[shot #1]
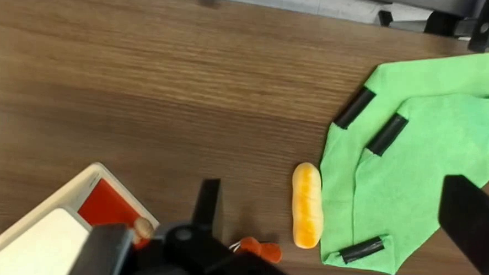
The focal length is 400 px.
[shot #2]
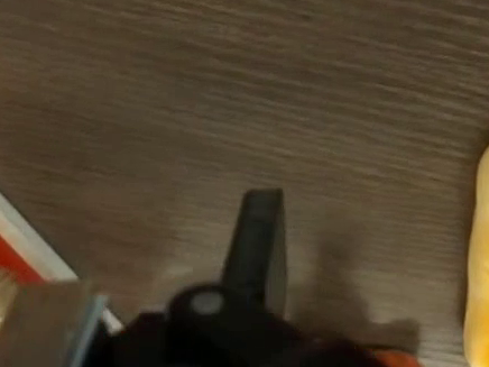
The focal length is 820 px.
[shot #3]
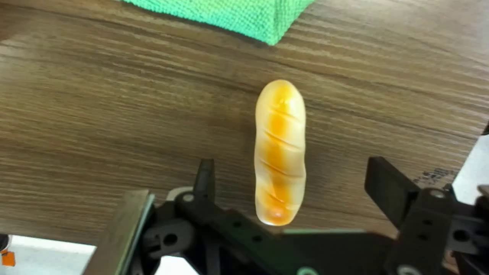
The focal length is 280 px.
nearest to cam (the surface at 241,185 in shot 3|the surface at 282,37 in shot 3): The surface at 282,37 in shot 3
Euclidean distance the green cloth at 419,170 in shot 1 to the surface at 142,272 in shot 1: 15.7 inches
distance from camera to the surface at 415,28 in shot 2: 10.8 inches
